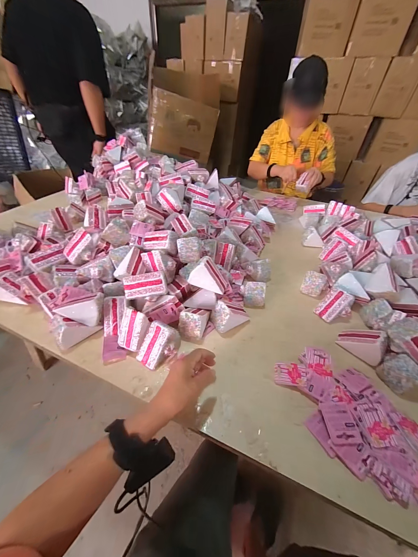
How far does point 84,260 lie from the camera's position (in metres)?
0.568

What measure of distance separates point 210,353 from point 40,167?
102.98 inches

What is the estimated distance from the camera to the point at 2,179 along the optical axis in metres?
1.889

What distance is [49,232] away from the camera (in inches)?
28.19

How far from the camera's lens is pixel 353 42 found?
1.521m

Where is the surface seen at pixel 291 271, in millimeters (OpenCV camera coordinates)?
(280, -24, 725)

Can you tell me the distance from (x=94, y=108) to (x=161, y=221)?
96.1 centimetres

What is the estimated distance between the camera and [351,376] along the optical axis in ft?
1.444

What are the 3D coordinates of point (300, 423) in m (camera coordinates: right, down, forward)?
(0.161, 0.256, 0.379)

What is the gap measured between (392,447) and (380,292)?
1.118ft

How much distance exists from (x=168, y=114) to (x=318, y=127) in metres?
1.503

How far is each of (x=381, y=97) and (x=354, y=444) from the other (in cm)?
241.0

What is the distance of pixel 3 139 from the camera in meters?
1.815

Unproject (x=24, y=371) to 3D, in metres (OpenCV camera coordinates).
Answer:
(-0.846, 0.427, 0.987)

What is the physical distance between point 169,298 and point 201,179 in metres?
0.617

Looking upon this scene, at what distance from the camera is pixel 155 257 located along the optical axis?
0.511 metres

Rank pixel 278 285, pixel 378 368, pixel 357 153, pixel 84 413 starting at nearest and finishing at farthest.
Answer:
1. pixel 378 368
2. pixel 278 285
3. pixel 84 413
4. pixel 357 153

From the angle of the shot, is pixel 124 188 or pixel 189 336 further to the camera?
pixel 124 188

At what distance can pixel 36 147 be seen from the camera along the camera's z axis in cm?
200.9

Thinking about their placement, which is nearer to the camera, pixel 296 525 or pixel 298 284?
pixel 298 284

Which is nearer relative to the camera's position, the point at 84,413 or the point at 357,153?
the point at 84,413

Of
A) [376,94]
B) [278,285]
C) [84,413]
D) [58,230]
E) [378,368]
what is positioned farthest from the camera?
[376,94]

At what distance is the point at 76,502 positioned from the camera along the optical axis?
0.247 metres
